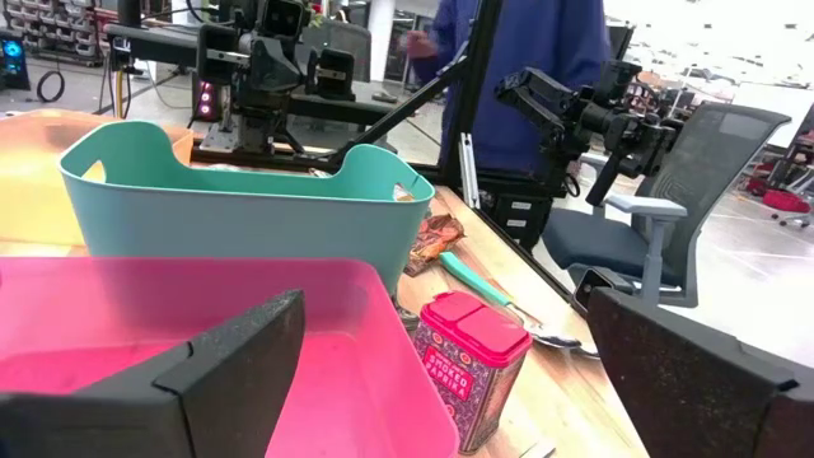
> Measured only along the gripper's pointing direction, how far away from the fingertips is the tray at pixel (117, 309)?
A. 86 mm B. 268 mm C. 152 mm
C
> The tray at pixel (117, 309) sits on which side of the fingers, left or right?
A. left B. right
A
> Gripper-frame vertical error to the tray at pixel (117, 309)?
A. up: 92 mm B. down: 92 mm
B
